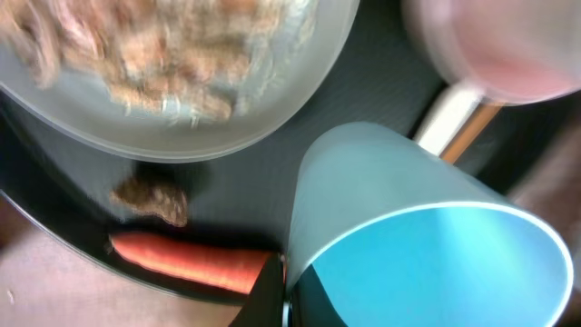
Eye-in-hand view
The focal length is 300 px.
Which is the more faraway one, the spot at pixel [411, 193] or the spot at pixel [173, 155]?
I think the spot at pixel [173, 155].

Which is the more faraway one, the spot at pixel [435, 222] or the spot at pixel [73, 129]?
I think the spot at pixel [73, 129].

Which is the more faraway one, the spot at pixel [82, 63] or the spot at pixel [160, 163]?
I think the spot at pixel [160, 163].

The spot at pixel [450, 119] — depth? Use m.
0.192 metres from the camera.

